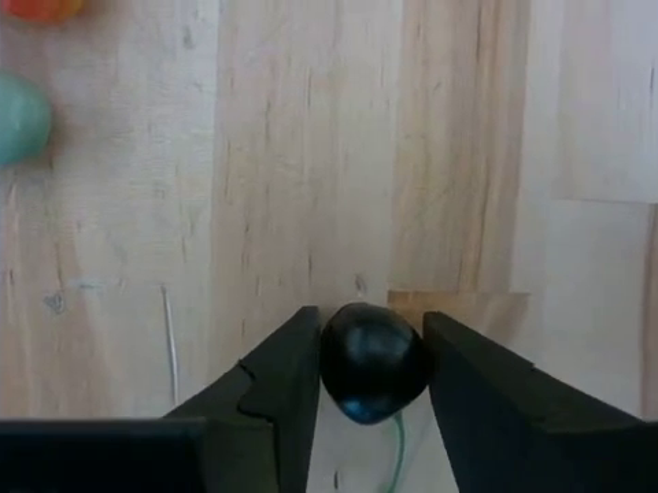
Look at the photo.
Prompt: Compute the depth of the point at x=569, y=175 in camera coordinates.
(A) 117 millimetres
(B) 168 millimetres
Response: A

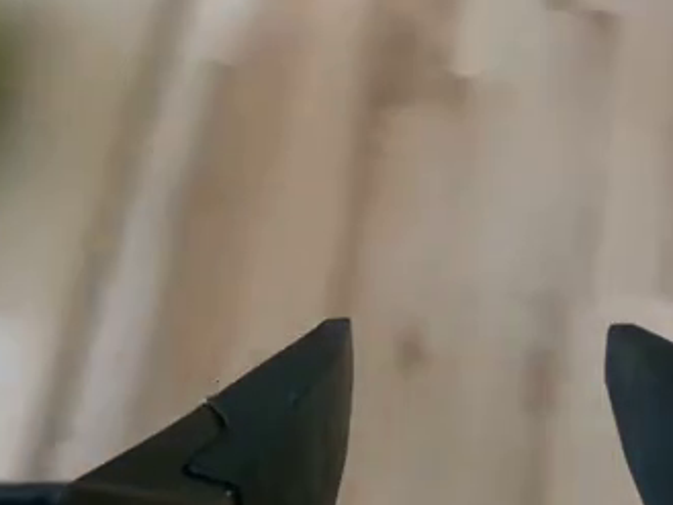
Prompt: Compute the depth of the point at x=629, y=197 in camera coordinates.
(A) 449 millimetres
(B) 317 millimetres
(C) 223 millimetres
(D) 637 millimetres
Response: B

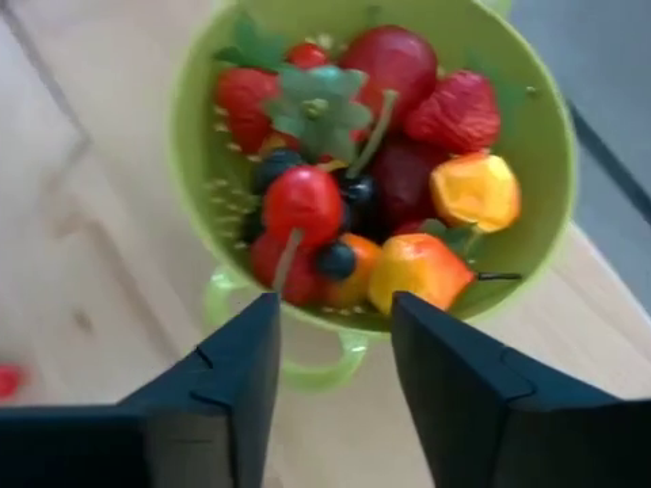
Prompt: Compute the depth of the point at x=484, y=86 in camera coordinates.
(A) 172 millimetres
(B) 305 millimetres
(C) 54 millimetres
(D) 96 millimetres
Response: A

